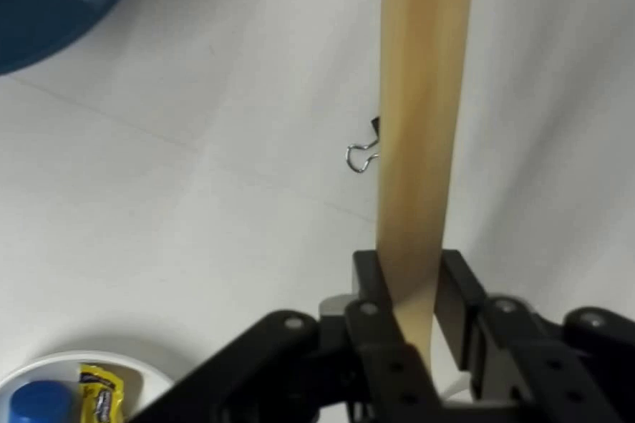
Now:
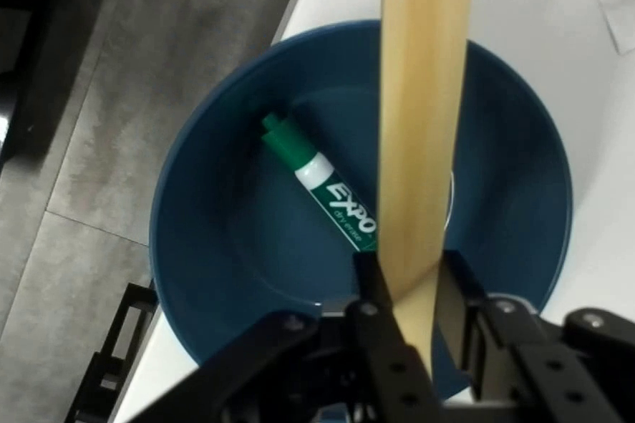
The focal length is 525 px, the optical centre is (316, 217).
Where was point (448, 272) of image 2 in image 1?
on the gripper
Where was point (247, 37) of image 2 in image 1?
out of view
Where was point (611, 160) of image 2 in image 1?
out of view
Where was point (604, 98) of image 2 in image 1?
out of view
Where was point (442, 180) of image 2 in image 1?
moved
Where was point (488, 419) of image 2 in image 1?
on the gripper
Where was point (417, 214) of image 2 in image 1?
moved
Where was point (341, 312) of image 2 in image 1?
on the gripper
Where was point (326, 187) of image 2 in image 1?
out of view
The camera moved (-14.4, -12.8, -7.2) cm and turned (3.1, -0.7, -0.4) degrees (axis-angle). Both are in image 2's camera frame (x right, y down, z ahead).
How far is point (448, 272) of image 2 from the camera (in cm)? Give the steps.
Same point in image 1: it moves with the camera, so can't triangulate
Depth by eye ≈ 15.2 cm
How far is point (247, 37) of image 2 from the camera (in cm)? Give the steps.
Same point in image 1: out of view, so can't triangulate
Depth by eye ≈ 103.1 cm
